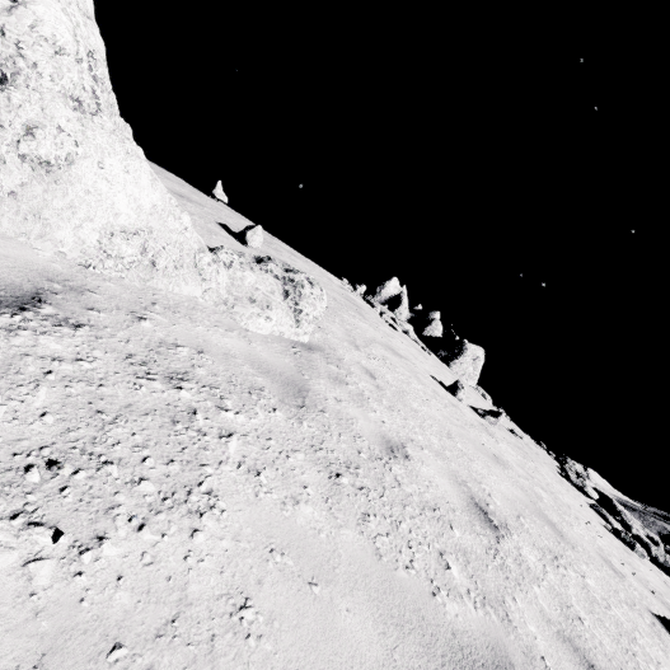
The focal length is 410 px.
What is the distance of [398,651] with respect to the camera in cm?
166

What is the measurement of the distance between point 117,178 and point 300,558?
3405mm

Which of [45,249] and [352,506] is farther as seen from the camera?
[45,249]

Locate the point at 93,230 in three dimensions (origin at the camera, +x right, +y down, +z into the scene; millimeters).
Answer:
(-2040, -873, 3447)

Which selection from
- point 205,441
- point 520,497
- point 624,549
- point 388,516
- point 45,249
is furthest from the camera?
point 624,549

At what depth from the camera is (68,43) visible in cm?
313

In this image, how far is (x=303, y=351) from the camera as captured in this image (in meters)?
5.19

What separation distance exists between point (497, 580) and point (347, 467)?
51.5 inches

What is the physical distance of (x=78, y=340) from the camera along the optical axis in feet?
7.67

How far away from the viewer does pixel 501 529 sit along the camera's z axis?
12.6ft

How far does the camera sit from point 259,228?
32.0ft

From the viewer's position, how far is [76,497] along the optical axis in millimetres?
1409

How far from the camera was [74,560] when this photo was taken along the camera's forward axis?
47.7 inches

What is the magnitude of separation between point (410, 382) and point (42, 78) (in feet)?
22.3

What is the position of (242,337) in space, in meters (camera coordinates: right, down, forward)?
(-0.97, 0.03, 4.22)

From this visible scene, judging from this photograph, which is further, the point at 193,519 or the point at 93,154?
the point at 93,154

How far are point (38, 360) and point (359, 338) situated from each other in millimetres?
7097

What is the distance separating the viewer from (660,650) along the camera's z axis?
367cm

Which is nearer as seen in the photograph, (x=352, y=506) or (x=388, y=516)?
(x=352, y=506)

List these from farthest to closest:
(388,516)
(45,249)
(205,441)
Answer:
1. (45,249)
2. (388,516)
3. (205,441)

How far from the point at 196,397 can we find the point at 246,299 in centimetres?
240

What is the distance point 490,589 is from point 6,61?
195 inches

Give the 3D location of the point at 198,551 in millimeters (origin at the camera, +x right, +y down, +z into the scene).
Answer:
(-515, 819, 1506)
